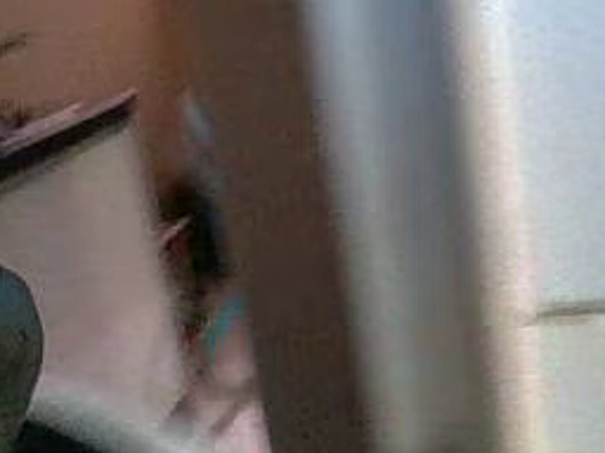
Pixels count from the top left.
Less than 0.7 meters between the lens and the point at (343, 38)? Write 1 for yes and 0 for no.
1
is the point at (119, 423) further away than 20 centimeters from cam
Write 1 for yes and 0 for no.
1
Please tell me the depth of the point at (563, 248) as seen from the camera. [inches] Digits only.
12.3
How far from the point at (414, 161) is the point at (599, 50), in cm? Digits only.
6.4
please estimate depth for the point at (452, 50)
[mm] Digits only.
289
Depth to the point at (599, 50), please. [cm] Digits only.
29.1
